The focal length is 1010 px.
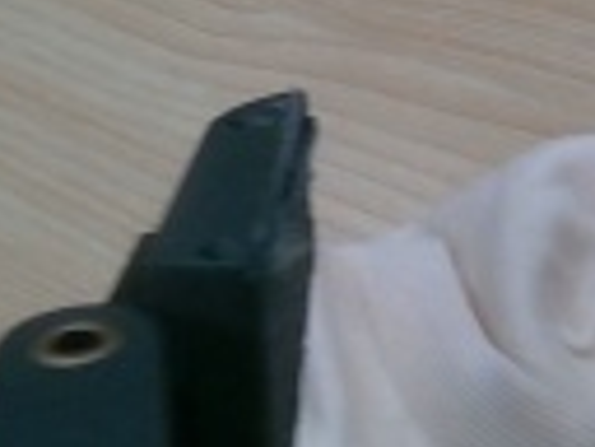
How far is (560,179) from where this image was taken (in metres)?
0.203

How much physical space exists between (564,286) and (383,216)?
4.2 cm

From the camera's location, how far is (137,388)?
69mm

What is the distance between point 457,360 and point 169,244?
10.9 cm

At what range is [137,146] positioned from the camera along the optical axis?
0.252 m

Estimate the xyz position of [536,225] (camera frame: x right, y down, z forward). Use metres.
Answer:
(0.048, 0.000, 0.199)

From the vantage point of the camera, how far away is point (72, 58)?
0.283 metres

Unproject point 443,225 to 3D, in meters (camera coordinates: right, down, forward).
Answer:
(0.030, 0.000, 0.206)

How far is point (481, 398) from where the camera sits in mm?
173

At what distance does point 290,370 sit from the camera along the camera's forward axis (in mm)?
86

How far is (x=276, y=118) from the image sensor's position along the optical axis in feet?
0.326

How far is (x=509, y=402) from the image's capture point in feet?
0.562

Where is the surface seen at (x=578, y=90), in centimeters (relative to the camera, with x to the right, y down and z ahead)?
(6.2, -2.9, 21.6)

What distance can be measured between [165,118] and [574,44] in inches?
4.01

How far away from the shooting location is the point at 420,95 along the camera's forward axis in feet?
0.756
